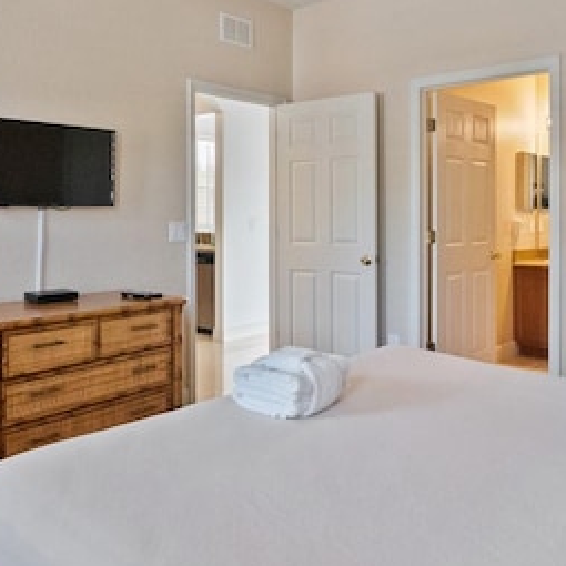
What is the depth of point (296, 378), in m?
1.769
